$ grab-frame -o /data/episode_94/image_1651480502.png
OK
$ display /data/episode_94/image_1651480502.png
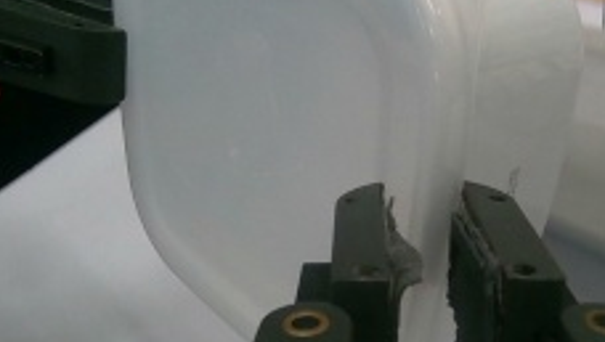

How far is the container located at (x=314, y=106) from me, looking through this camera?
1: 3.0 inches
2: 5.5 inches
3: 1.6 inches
2
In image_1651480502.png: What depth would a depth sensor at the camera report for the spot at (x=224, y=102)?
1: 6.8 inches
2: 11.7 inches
1
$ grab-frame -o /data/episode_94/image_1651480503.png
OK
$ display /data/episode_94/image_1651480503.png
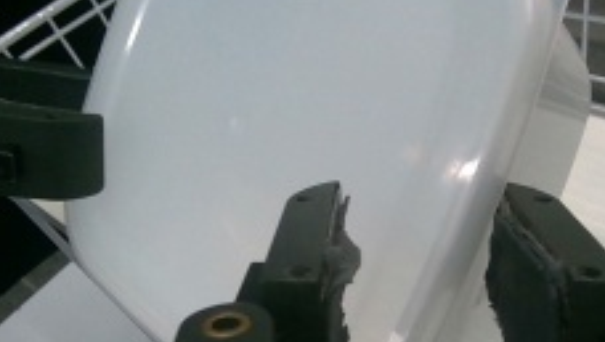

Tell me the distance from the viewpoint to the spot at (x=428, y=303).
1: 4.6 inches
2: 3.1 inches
1
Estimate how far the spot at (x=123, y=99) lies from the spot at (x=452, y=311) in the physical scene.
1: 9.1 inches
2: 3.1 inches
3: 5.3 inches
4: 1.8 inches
3
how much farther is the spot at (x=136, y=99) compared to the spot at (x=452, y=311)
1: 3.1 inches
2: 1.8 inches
1
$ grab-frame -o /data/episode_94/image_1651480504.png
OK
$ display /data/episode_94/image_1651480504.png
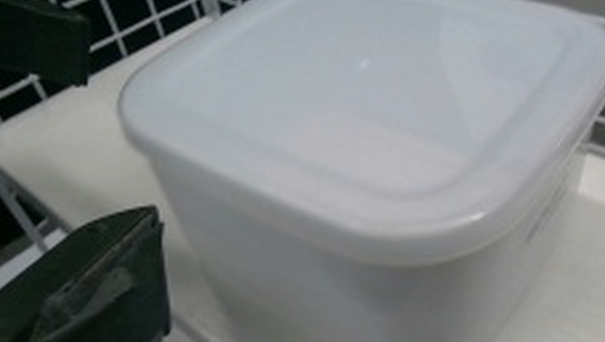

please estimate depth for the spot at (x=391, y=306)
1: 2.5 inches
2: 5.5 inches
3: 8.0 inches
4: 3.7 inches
2
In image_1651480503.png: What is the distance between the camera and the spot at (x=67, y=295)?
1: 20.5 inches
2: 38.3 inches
1
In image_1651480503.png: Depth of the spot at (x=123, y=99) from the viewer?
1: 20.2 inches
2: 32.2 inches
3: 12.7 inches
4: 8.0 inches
4
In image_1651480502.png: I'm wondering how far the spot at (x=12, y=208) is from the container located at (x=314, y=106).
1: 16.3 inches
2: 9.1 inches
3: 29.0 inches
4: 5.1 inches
1
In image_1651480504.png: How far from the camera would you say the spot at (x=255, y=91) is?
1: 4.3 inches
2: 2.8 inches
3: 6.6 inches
3
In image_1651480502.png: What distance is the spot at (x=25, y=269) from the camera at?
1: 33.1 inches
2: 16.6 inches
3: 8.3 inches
2
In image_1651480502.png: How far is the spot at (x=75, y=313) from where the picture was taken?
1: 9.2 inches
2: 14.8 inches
2
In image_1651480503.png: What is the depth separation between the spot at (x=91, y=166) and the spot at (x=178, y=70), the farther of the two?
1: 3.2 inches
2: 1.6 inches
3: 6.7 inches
2
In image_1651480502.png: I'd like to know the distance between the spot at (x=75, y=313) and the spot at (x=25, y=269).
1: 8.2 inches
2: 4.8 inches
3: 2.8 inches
3
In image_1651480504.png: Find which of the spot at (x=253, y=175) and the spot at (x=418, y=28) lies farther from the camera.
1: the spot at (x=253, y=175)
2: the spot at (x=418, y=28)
2
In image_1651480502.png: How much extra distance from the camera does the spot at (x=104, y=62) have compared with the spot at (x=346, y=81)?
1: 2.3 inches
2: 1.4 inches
1
